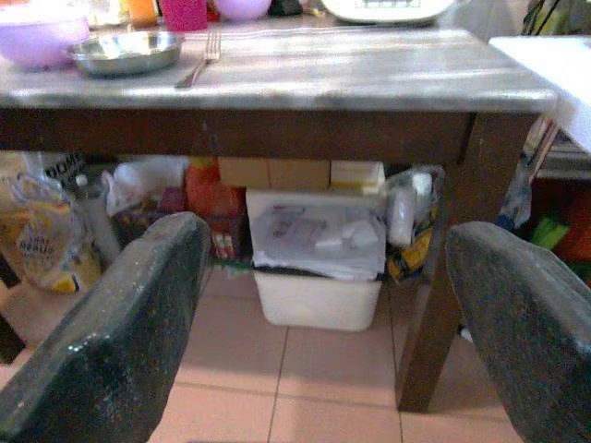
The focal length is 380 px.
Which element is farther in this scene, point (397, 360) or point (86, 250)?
point (86, 250)

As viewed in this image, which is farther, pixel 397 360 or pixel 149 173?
pixel 149 173

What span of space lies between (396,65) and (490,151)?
0.159 metres

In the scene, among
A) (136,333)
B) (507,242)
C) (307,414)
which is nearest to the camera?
(136,333)

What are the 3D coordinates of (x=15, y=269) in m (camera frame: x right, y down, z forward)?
(-0.886, 0.170, 1.177)

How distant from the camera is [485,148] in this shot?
0.428 metres

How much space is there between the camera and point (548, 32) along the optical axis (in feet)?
2.665

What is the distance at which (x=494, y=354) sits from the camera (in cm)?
7.9

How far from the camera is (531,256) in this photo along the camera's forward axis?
0.247ft

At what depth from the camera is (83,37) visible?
20.90 inches

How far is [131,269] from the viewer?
0.224 ft

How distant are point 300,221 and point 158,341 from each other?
88.9 centimetres

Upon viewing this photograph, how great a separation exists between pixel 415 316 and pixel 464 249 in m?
0.632

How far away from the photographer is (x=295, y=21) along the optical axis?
0.809m

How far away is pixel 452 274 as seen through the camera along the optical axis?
0.100m

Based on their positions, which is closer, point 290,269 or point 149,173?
point 290,269

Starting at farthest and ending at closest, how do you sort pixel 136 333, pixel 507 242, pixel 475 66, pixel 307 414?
pixel 307 414
pixel 475 66
pixel 507 242
pixel 136 333

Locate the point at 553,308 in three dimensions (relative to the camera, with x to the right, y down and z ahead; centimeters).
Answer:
(4.3, 1.6, 6.3)

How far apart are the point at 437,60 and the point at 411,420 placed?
726 millimetres

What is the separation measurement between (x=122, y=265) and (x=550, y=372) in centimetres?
7.7

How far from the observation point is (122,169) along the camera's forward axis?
3.739 ft

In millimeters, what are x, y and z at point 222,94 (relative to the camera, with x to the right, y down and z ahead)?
(-81, -132, 410)

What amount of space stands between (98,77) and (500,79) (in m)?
0.483
